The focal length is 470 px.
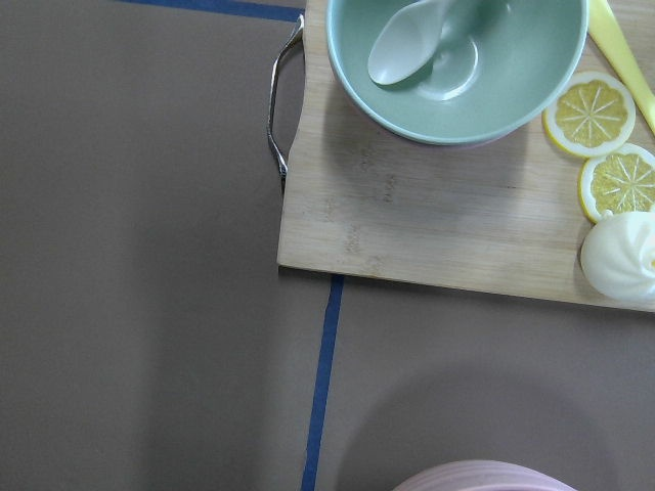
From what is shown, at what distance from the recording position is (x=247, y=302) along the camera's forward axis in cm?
34.0

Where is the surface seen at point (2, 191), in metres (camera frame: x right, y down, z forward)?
(-0.238, -0.038, 0.345)

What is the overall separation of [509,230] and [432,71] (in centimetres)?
11.9

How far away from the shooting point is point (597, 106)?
322 mm

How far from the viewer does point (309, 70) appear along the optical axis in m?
0.326

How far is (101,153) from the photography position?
34.1 centimetres

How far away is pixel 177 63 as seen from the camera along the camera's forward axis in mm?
338

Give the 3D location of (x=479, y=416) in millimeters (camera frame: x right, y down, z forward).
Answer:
(107, 123, 336)

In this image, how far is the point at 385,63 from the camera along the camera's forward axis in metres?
0.296

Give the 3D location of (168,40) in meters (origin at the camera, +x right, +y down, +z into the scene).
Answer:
(-0.115, -0.146, 0.338)

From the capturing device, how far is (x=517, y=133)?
32.5cm

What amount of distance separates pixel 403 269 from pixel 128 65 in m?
0.244

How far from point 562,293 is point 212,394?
25.7 centimetres

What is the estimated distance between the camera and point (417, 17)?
11.18 inches

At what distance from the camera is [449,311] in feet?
1.098

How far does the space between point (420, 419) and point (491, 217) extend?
152mm

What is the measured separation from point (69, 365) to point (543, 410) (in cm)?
34.3

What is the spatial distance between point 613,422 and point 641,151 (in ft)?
0.624
